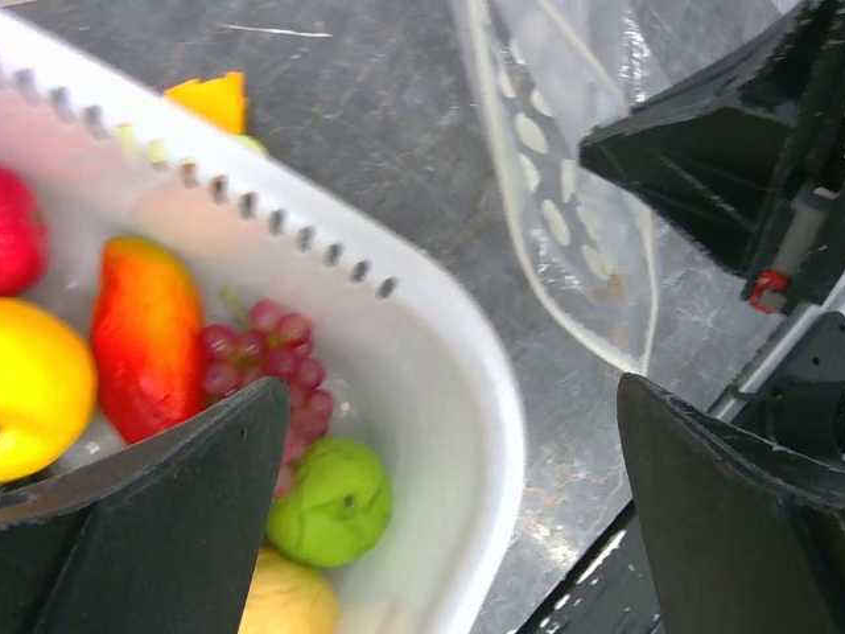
Prompt: If horizontal pixel positions are counted from the image's right edge, is the green apple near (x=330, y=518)'s value smaller or larger than the gripper's?
Response: larger

Prompt: Which direction, right or left, in the camera's frame, would you tell someone to slide the gripper so it sits level with the green apple side to side?
Response: left

